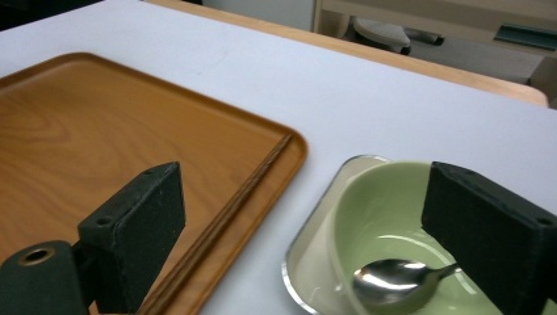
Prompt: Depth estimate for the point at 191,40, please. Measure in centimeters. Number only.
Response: 46.5

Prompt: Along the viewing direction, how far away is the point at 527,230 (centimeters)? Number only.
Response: 6.2

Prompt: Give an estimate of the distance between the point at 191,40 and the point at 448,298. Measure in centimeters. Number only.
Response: 47.2

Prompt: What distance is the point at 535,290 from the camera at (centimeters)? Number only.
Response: 6.2

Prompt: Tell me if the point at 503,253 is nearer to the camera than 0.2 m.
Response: Yep

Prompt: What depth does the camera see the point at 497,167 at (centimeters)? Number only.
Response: 27.8

